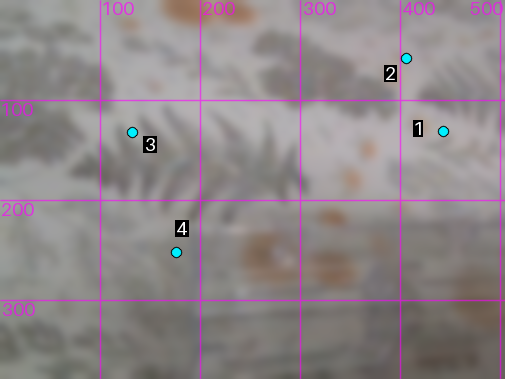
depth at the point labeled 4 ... 373 millimetres.
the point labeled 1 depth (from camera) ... 491 millimetres.
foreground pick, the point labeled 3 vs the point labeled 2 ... The point labeled 3.
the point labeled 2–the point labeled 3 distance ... 261 millimetres.
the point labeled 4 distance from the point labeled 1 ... 253 millimetres.
